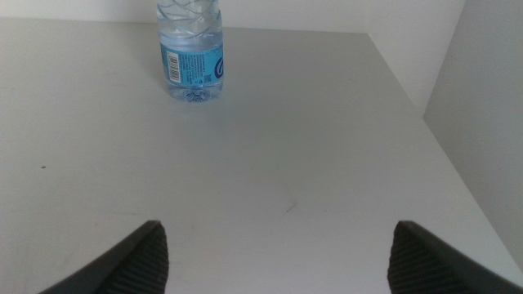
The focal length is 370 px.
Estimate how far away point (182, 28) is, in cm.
36.6
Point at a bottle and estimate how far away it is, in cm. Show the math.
Position in the image: (189, 17)
Edges: (161, 51), (222, 49)
Size in pixels = √((222 − 161)² + (51 − 49)²) = 61 px
Physical size ≈ 6.5 cm
Depth = focal length × physical size / size in pixels = 370 × 6.5 / 61 = 39.4 cm
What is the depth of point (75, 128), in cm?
37.0
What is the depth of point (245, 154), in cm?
35.2
